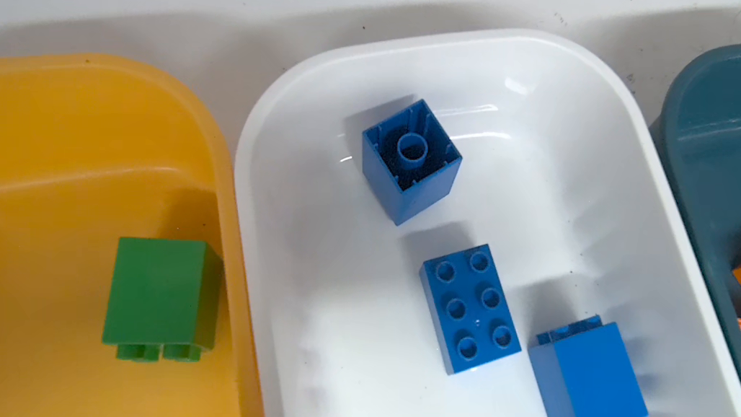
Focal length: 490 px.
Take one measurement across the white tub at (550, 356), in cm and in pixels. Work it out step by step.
Actual size ≈ 16.4 cm
Endpoints: (263, 390), (721, 336)
Size in pixels = √((721 − 263)² + (390 − 336)²) = 461 px
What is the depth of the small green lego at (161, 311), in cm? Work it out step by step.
Actual size ≈ 4.8 cm
Endpoints: (155, 360), (171, 240)
Size in pixels = √((171 − 155)² + (360 − 240)²) = 121 px
Depth = focal length × actual size ÷ size in pixels = 490 × 4.8 ÷ 121 = 19.4 cm
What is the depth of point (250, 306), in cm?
15.9
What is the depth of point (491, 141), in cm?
25.6
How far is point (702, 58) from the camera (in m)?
0.217
